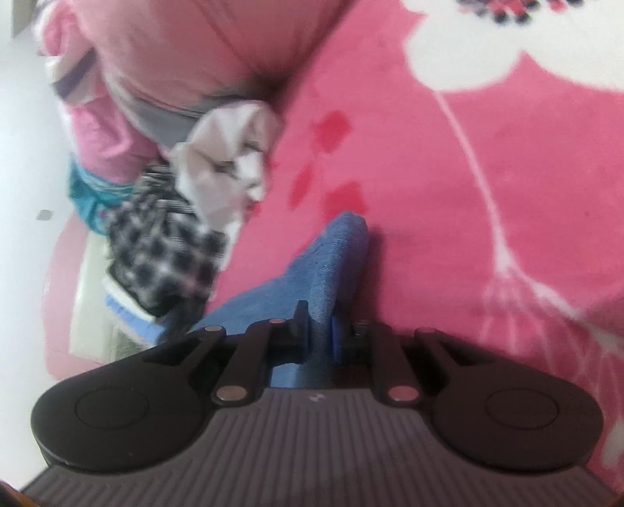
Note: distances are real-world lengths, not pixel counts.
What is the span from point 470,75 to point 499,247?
3.97 inches

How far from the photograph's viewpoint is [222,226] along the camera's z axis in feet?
1.44

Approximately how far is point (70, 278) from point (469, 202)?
128.0 cm

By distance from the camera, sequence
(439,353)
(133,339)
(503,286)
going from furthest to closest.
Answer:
1. (133,339)
2. (503,286)
3. (439,353)

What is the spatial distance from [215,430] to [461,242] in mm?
119

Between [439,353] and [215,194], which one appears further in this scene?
[215,194]

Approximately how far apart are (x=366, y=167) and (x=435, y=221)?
0.08 meters

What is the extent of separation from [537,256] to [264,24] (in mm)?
365

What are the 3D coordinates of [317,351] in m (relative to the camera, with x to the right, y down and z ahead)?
(0.000, 0.041, 0.102)

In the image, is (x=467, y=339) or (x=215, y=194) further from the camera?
(x=215, y=194)

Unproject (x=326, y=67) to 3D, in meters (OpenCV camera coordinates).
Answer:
(0.011, -0.198, 0.292)

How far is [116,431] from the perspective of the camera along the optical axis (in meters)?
0.04

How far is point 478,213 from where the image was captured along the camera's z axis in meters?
0.12

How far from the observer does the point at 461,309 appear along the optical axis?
11.1 centimetres

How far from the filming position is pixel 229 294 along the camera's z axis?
404 millimetres

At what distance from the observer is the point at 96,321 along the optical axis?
83.9cm

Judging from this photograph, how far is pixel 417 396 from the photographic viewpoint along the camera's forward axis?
55 millimetres

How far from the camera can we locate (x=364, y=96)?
0.22 m

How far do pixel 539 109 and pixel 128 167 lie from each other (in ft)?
2.12

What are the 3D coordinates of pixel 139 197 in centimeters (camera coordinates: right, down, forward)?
(-36.6, -8.9, 51.7)

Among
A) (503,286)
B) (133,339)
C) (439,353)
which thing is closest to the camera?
(439,353)

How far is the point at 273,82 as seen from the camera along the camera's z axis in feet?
1.25

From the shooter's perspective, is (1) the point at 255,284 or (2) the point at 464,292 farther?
(1) the point at 255,284
